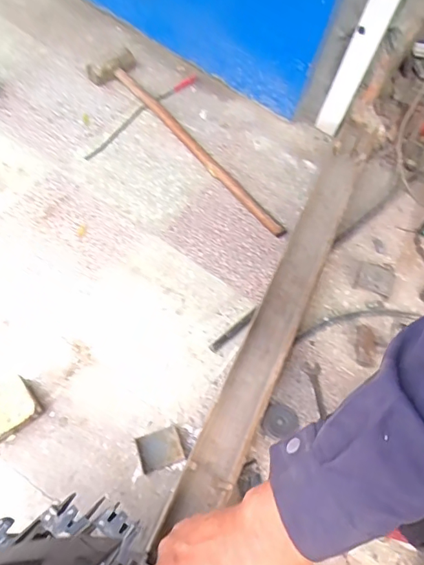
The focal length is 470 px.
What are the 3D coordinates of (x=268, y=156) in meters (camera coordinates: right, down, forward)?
(0.194, -0.431, 1.609)

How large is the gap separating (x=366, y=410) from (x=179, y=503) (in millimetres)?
860

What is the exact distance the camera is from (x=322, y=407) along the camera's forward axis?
1205mm

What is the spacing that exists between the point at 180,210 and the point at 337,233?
0.49 metres

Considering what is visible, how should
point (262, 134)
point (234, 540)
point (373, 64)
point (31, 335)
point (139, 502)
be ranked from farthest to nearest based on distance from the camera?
point (262, 134) > point (373, 64) > point (31, 335) > point (139, 502) > point (234, 540)

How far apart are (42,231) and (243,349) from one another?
0.68 m

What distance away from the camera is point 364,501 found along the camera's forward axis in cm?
32.4

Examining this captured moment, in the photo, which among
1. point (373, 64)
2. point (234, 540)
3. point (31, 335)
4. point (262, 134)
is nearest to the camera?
point (234, 540)

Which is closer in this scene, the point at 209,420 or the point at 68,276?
the point at 209,420

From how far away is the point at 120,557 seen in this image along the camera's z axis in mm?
485

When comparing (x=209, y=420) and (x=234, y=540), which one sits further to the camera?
(x=209, y=420)

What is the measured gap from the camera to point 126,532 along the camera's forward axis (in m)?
0.50

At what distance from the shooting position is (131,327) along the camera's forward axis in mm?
1269

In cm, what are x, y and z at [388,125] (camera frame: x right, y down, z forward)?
(62.6, -55.7, 167.0)

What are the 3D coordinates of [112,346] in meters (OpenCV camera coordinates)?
(-0.265, 0.169, 1.243)

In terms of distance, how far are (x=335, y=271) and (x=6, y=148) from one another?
111.0 centimetres

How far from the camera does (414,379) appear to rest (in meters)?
0.32

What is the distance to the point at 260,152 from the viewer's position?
1620 mm

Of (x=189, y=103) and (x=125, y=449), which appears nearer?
(x=125, y=449)

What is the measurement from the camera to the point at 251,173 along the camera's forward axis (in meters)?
1.56

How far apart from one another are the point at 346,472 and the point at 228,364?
920 mm

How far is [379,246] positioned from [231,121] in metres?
0.69

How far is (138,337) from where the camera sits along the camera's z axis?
1260 millimetres
